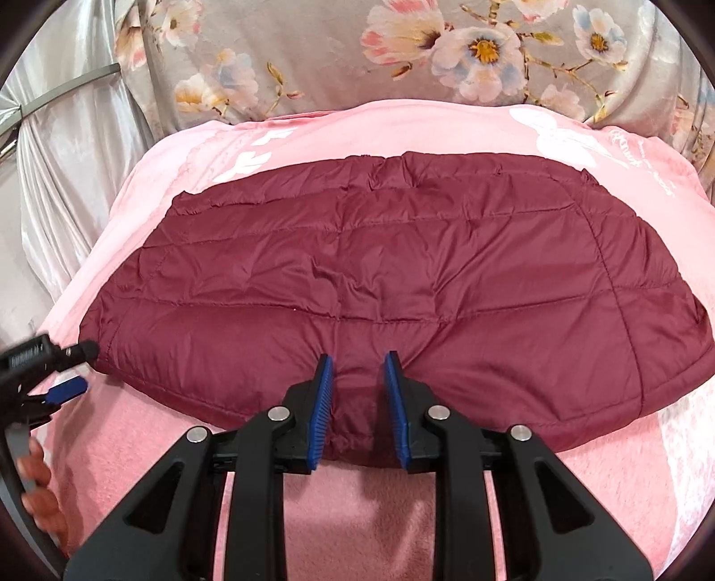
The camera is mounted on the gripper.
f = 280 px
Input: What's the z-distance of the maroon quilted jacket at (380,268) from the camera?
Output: 0.151 m
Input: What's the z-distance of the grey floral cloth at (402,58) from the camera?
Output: 0.418 m
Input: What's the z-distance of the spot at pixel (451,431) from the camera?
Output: 0.065 m
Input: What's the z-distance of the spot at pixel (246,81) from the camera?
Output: 0.490 m
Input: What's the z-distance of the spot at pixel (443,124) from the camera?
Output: 0.394 m
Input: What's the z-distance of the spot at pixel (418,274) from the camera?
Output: 0.145 m
